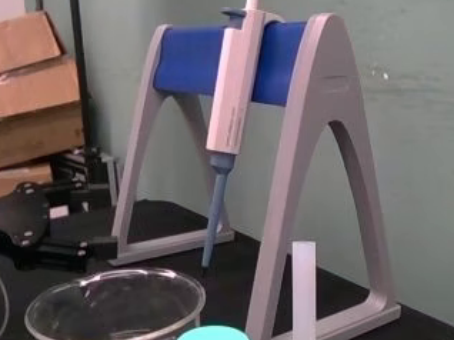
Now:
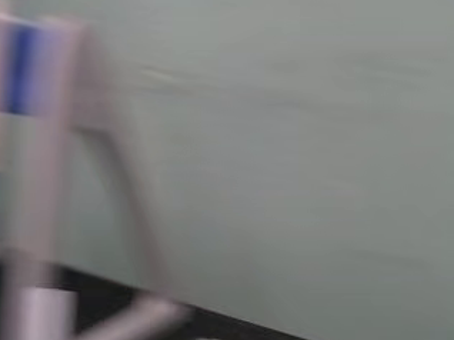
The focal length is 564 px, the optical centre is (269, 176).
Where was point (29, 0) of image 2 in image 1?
[265, 4]
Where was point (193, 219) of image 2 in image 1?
[407, 222]
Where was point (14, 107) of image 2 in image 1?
[264, 97]
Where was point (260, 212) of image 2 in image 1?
out of view
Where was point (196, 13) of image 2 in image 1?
[428, 13]
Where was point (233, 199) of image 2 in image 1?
[452, 206]
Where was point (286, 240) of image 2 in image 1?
out of view
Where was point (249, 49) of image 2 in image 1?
out of view
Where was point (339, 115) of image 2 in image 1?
out of view
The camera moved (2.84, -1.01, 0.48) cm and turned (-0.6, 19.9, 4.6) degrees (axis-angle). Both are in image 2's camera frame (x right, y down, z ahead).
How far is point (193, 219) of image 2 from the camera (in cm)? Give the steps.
In image 1: (407, 222)
Lens distortion: small
With the camera's turn undone = (407, 222) rotated by (0.6, -19.9, -4.6) degrees = (211, 212)
Disparity in x = 211 − 193 = 18 px
Pixels from centre = 211 − 269 = -58 px
Depth = (focal length × move right − pixels from centre × move ahead) / disparity = (564 × 2.84 − (-58) × 0.48) / 18 = (1601.76 − (-27.84)) / 18 = 1629.6 / 18 = 90.5 cm
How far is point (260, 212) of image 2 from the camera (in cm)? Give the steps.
In image 1: out of view, so can't triangulate
Estimated depth ≈ 81.4 cm
